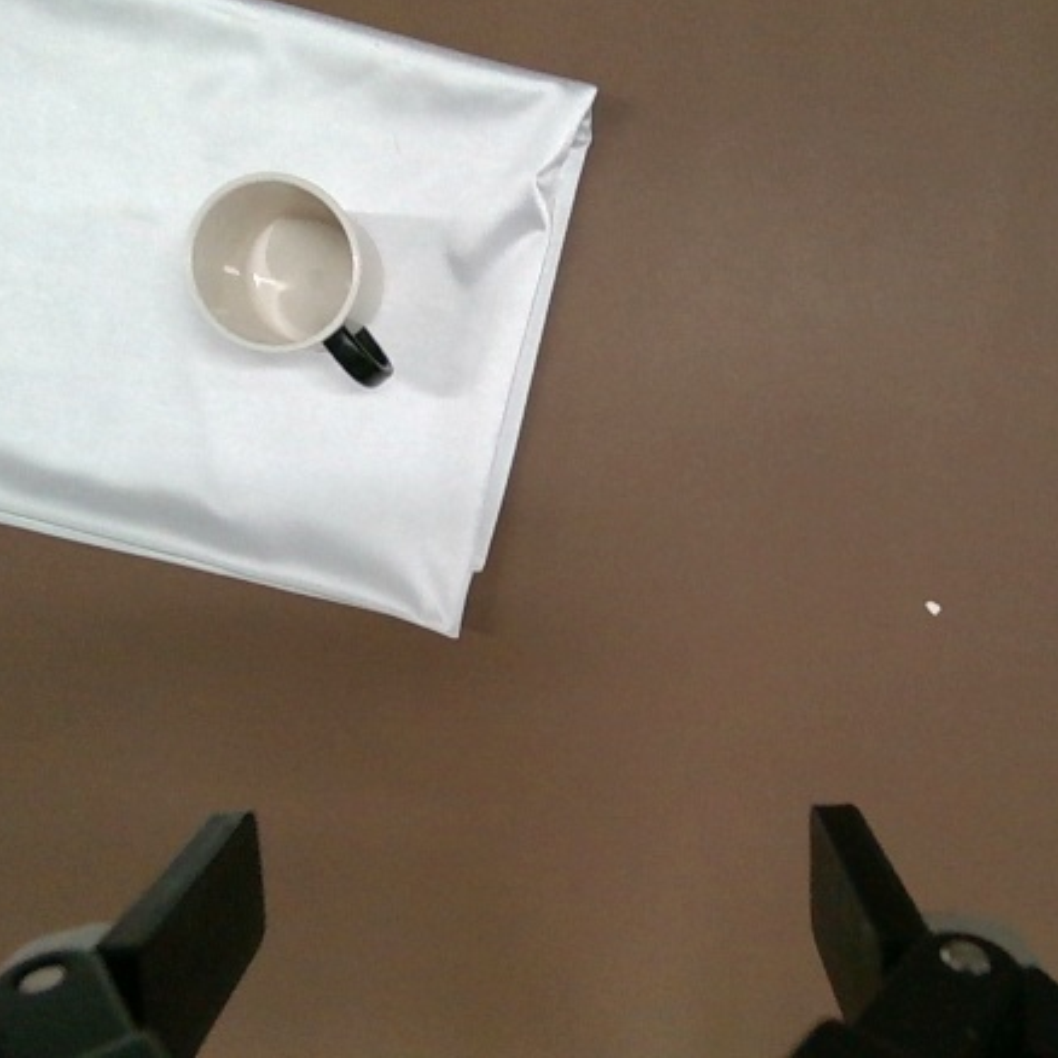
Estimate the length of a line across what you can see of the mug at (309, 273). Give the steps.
Actual span: about 11.0 cm
Endpoints: (191, 236), (378, 296)
Span in pixels = sqrt((378 - 191)^2 + (296 - 236)^2) = 196 px
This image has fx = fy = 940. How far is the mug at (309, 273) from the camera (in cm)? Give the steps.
Depth = focal length * actual span / span in pixels = 940 * 11.0 / 196 = 52.8 cm
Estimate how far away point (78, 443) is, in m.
0.579
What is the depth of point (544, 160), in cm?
55.6
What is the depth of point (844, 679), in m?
0.613
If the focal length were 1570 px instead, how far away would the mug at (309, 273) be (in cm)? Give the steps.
Depth = focal length * actual span / span in pixels = 1570 * 11.0 / 196 = 88.1 cm
